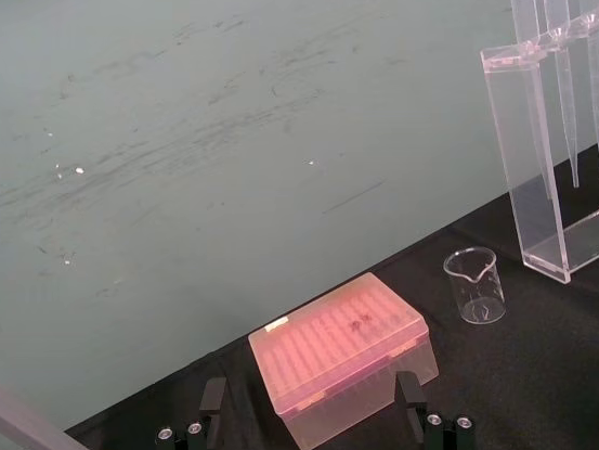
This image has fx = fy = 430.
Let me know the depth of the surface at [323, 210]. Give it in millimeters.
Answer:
696 millimeters
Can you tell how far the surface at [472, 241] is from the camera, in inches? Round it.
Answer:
17 inches
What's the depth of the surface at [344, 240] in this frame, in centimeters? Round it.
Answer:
72 centimeters
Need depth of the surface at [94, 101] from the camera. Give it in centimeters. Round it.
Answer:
55 centimeters
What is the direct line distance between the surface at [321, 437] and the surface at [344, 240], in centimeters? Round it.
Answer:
45 centimeters
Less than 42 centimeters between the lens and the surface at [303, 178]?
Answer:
No
